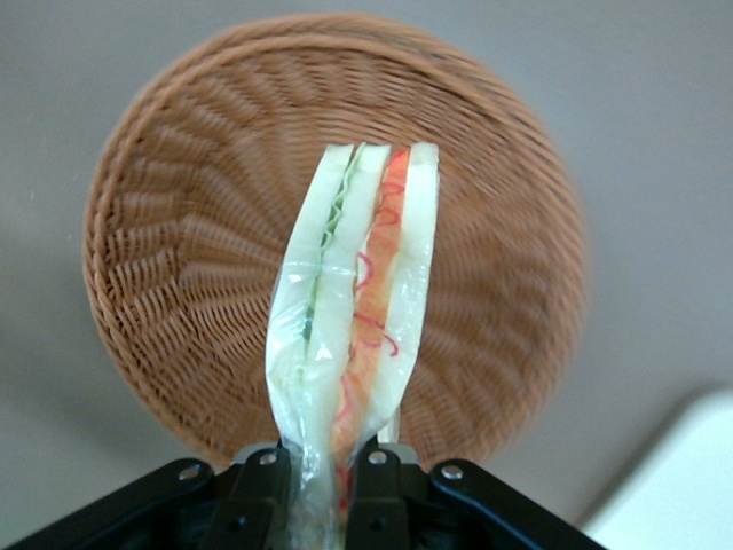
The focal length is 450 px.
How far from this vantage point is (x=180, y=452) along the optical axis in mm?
366

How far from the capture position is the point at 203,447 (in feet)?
0.969

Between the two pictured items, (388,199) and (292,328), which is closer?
(292,328)

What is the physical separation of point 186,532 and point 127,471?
332 mm

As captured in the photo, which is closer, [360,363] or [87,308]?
[360,363]

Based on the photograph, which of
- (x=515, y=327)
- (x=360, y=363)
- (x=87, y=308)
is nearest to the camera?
(x=360, y=363)

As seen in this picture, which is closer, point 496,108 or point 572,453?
point 496,108

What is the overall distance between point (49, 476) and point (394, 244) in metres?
0.409

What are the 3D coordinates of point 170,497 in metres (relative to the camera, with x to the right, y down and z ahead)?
(-0.045, 0.049, 0.100)

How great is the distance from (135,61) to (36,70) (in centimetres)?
6.7

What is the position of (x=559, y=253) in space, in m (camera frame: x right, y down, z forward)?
(0.104, -0.015, 0.243)

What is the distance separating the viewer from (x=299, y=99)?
265 mm

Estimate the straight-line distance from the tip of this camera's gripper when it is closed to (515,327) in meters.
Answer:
0.159

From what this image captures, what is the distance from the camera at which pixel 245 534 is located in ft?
0.273

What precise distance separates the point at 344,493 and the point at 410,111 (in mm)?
214

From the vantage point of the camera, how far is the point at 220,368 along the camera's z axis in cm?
32.6

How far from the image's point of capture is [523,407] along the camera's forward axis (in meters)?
0.269

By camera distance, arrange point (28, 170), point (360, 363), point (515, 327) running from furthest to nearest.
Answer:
1. point (28, 170)
2. point (515, 327)
3. point (360, 363)

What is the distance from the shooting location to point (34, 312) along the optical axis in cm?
33.8

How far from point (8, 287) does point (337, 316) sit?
0.328 metres

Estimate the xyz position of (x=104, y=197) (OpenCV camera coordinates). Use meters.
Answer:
(-0.151, -0.047, 0.251)

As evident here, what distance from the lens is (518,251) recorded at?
0.272 meters

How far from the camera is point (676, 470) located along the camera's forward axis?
340 millimetres

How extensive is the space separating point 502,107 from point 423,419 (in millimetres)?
207

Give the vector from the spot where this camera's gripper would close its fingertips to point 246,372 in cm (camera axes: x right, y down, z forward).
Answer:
(-7.8, 1.5, 16.2)

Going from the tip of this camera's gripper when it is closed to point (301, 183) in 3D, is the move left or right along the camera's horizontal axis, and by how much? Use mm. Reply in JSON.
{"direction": "left", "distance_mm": 32}

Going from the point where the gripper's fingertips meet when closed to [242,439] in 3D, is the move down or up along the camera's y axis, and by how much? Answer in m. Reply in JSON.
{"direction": "down", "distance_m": 0.059}
